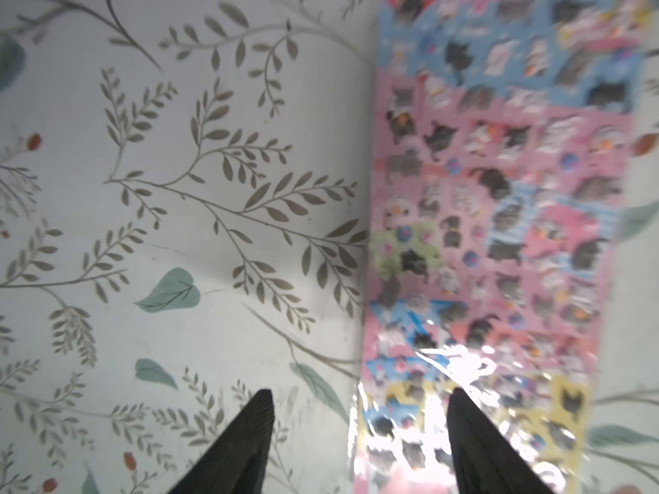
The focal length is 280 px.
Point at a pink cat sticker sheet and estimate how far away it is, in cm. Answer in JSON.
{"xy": [508, 81], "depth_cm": 10.5}
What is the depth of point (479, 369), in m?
0.118
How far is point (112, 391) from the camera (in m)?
0.135
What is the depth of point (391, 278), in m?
0.117
